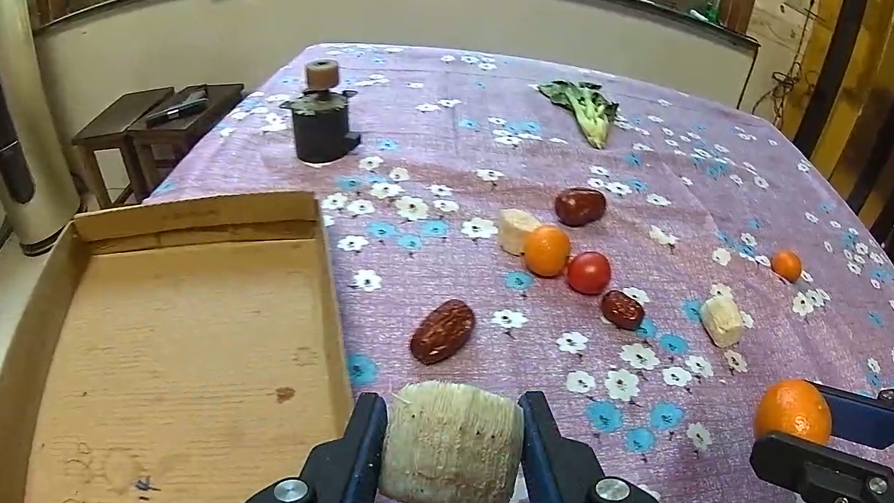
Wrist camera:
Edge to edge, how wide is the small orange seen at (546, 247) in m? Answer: 0.032
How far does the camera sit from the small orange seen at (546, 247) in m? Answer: 0.305
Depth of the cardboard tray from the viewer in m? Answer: 0.227
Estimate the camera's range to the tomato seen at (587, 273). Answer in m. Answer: 0.301
